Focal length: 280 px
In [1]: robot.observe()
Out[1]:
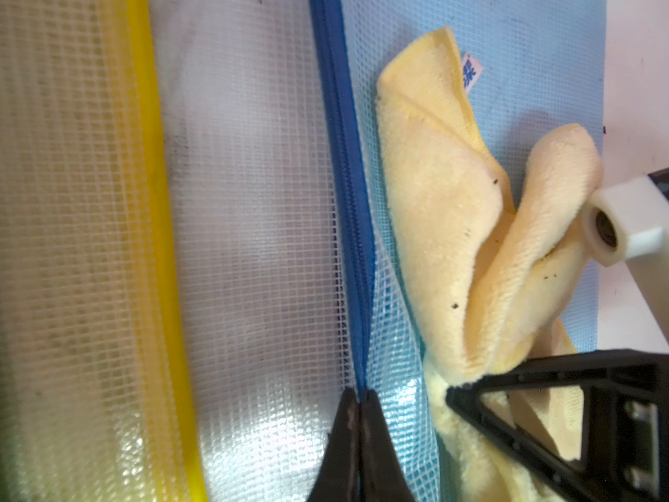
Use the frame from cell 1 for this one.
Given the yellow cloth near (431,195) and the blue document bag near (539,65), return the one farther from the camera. The blue document bag
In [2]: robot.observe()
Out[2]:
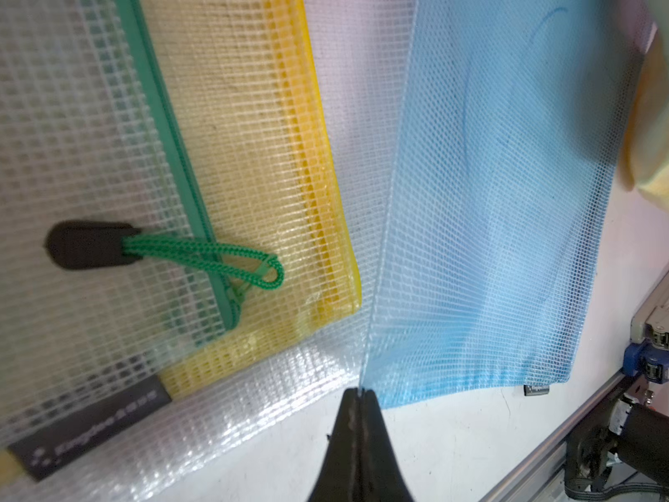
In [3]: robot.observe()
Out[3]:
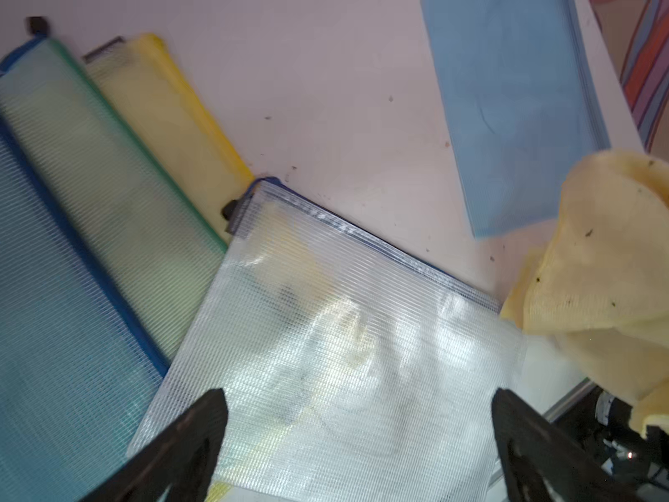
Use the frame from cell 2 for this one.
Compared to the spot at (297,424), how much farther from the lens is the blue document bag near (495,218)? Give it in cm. Roughly 2.5 cm
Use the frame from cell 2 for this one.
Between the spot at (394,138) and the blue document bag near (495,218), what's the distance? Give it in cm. Roughly 7.6 cm
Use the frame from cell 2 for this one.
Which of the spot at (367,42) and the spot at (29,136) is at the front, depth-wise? The spot at (29,136)
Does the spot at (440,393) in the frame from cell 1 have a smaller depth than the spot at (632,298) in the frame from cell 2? Yes
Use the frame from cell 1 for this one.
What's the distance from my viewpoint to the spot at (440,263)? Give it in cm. Roughly 10.6 cm
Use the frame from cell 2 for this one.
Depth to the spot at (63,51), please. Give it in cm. Roughly 7.3 cm
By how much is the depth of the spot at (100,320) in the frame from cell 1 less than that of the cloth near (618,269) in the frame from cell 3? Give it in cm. 11.6 cm
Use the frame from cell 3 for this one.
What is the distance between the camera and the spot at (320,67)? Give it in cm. Roughly 28.9 cm
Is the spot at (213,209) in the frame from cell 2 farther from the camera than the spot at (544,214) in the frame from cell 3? No
